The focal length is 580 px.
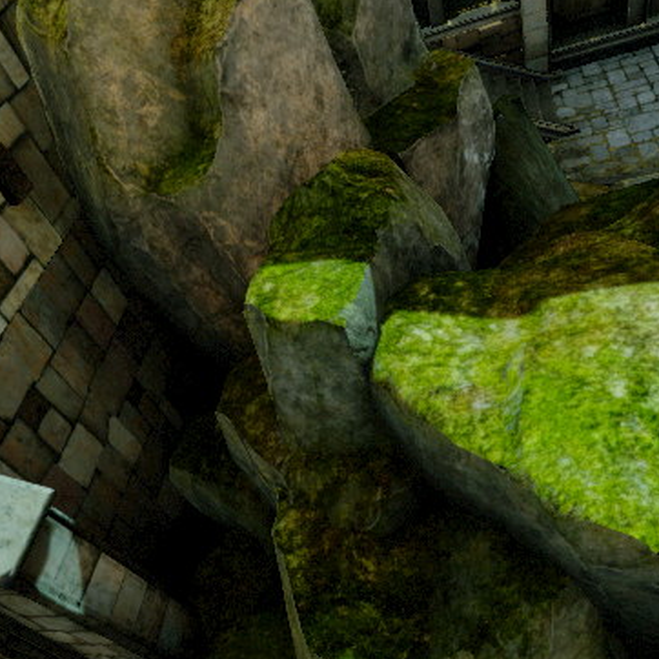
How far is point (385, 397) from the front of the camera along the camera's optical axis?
3.97 m

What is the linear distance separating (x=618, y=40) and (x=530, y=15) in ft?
10.3

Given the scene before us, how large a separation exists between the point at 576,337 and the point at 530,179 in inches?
242

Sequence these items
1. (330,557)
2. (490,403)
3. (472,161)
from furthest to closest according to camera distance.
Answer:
(472,161)
(330,557)
(490,403)

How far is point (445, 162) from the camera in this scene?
7.15 meters

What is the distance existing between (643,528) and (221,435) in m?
4.59

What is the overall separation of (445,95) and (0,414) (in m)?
5.96

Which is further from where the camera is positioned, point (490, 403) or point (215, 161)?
point (215, 161)

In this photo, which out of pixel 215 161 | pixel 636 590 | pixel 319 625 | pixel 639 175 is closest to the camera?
pixel 636 590

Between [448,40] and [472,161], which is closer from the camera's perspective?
[472,161]

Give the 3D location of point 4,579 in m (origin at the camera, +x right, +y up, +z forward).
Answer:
(-2.41, -1.86, 4.03)

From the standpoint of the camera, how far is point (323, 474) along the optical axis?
4480 mm

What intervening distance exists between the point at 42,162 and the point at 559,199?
756 centimetres

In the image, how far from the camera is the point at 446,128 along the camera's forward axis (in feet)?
23.0

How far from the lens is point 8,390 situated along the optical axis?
19.2ft

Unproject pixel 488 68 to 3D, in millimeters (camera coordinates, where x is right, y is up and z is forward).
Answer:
(5356, 8580, 21427)

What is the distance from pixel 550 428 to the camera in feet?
10.3

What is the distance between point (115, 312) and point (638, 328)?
6301mm

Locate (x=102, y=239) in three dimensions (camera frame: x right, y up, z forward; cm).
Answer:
(-249, 93, 653)

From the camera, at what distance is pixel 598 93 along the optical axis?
784 inches

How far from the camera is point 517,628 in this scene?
3.23 meters

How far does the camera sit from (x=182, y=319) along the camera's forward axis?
6283mm

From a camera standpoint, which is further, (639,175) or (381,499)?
(639,175)
